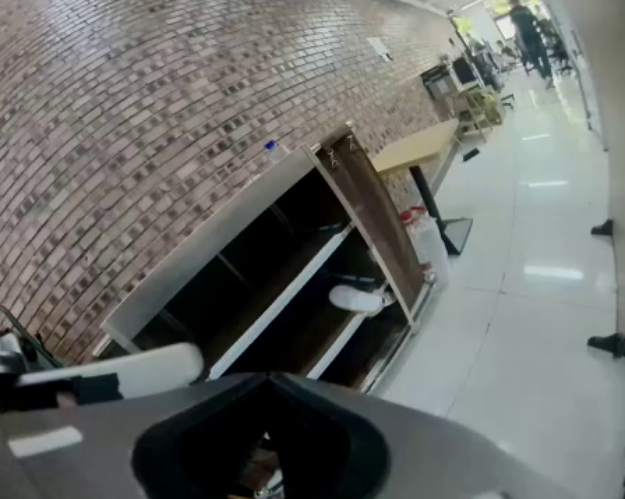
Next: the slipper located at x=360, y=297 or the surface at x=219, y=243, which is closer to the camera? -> the surface at x=219, y=243
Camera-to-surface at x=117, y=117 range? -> approximately 0.666 m
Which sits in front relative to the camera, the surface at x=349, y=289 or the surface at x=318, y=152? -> the surface at x=318, y=152
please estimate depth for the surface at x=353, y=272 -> approximately 1.007 m
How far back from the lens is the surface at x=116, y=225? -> approximately 0.690 m
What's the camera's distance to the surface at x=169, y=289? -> approximately 0.413 m
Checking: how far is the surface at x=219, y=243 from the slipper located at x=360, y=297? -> approximately 0.586 m
